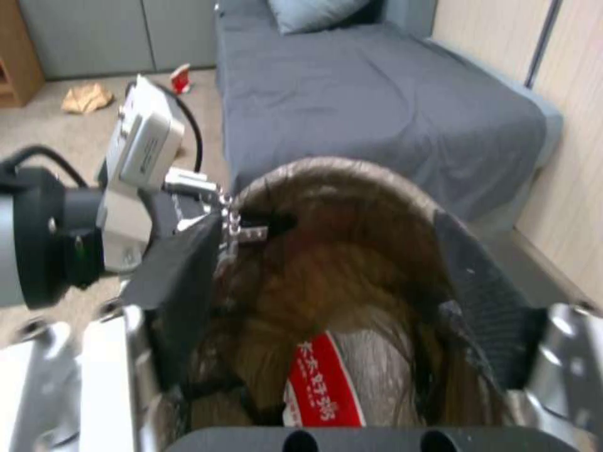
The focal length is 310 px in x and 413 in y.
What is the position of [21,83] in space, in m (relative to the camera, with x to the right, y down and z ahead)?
(-1.326, -0.510, 1.450)

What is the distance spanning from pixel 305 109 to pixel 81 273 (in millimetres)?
524

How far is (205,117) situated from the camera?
1.412m

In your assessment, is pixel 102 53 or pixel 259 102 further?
pixel 102 53

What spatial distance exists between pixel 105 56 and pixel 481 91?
1.866 metres

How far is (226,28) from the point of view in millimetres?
1131

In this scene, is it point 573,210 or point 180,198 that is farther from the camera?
point 573,210

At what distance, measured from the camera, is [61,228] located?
0.635 feet

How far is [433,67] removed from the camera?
2.798ft

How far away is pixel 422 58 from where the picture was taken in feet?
2.966

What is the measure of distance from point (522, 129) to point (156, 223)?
759mm

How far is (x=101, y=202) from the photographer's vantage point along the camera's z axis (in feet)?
0.670

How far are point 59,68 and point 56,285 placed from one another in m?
1.998

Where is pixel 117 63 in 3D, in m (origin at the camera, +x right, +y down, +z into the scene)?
(-1.040, -0.695, 1.729)

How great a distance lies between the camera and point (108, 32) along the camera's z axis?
64.96 inches

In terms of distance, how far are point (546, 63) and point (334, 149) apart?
61.4cm

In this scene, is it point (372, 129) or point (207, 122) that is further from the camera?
point (207, 122)

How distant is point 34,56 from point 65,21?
204 mm

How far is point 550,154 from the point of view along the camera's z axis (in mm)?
740

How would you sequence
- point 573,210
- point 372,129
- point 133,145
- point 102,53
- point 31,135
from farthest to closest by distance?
1. point 102,53
2. point 31,135
3. point 573,210
4. point 372,129
5. point 133,145

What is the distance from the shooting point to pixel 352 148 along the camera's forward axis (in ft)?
1.897

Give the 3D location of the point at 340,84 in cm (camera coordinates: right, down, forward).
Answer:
(9.9, -26.5, 76.3)

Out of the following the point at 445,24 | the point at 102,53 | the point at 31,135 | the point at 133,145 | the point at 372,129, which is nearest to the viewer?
the point at 133,145
